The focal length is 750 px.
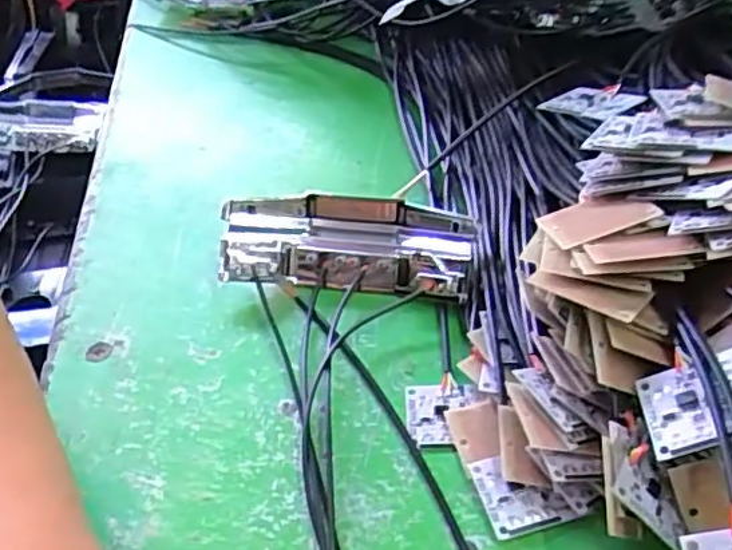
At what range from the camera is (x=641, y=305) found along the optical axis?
22.1 centimetres

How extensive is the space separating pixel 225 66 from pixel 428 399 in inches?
10.10

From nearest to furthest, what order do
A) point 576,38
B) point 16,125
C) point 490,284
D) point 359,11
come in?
point 490,284
point 576,38
point 359,11
point 16,125

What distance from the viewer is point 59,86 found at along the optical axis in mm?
575

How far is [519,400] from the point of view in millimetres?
233

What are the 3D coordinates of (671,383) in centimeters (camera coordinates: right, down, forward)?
(8.4, 3.0, 20.8)

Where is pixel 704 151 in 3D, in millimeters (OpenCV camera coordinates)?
(103, -37, 229)

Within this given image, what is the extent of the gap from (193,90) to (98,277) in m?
0.150

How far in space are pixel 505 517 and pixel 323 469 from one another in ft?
0.194

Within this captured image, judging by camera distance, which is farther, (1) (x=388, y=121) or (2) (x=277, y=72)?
(2) (x=277, y=72)

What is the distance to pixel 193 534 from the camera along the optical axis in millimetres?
231

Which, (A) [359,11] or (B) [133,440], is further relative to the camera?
(A) [359,11]

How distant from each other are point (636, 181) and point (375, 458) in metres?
0.122

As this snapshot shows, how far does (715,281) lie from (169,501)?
0.589 feet

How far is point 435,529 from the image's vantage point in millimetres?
227

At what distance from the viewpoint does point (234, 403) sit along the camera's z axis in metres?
0.265

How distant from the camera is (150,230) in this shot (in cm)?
33.2

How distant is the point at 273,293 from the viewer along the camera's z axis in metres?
0.296

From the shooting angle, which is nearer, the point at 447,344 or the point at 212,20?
the point at 447,344

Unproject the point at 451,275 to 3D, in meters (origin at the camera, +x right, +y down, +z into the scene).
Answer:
(0.032, 0.000, 0.280)

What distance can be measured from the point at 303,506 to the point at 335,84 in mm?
242

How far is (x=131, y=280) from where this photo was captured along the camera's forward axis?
1.019ft

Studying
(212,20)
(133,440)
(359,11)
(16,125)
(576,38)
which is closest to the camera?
(133,440)
